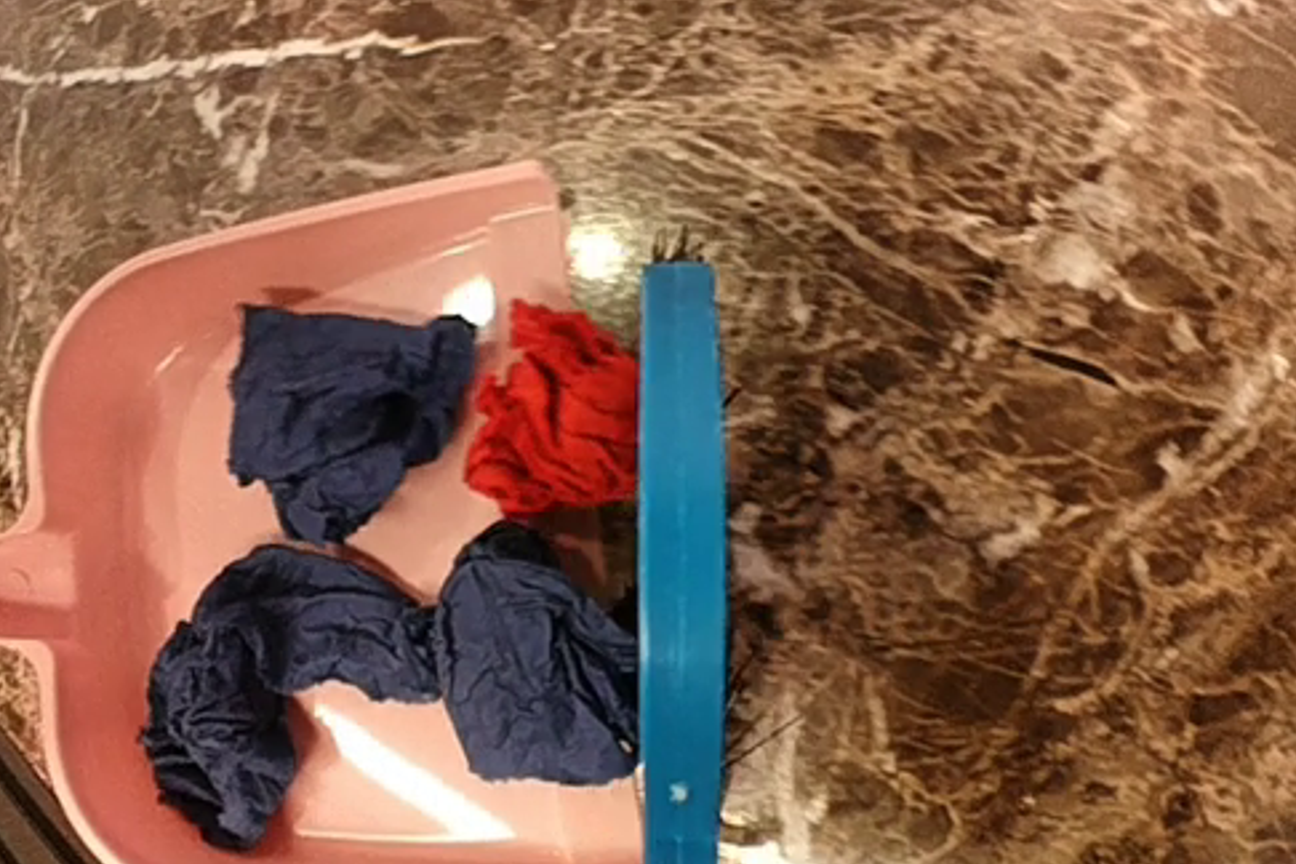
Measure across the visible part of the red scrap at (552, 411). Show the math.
True size: about 3.8 cm
Opposite edges: (550, 511), (556, 311)
Apparent size = sqrt((556 - 550)^2 + (511 - 311)^2) = 200 px
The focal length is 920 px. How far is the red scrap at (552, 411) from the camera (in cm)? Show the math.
Depth = focal length * true size / apparent size = 920 * 3.8 / 200 = 17.5 cm
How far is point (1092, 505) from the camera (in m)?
0.147
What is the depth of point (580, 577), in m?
0.171
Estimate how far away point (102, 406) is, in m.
0.184
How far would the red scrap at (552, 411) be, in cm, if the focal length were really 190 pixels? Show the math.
Depth = focal length * true size / apparent size = 190 * 3.8 / 200 = 3.6 cm
